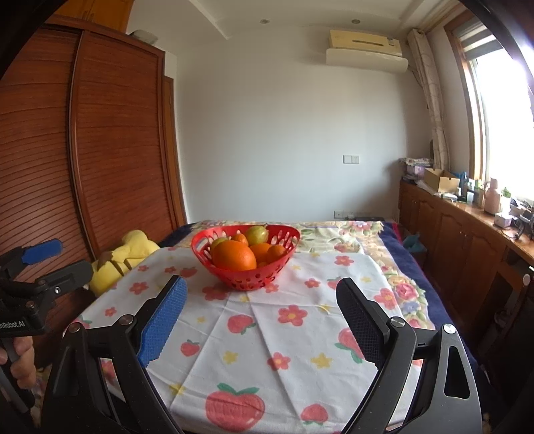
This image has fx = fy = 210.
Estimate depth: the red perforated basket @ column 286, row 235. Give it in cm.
Roughly 51.4 cm from the viewpoint.
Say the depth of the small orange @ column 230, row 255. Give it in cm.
That's 38.2 cm.
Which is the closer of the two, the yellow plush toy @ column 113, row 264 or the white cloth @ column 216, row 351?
The white cloth.
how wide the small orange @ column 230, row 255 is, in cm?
About 8.5 cm.
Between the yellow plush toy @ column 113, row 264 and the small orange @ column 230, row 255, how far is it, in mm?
About 563 mm.
